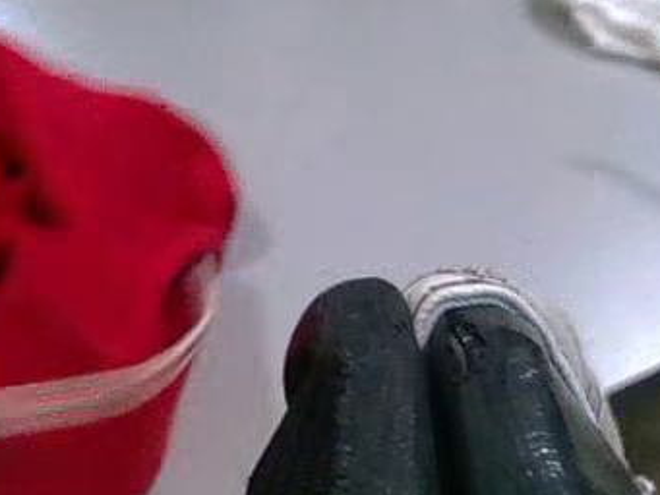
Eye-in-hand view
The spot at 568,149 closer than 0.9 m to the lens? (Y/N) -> Y
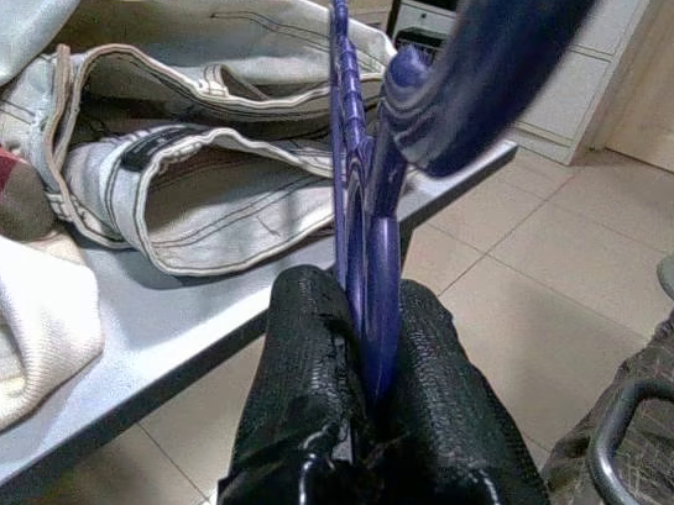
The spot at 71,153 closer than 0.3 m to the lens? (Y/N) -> Y
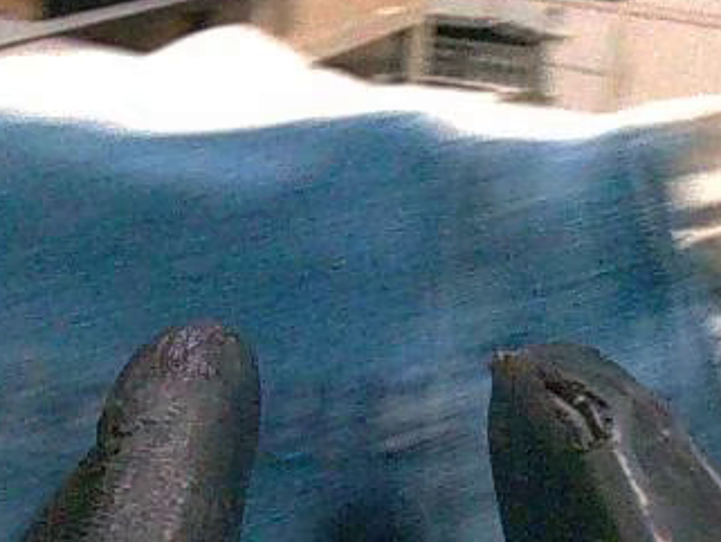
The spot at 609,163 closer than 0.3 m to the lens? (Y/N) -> Y
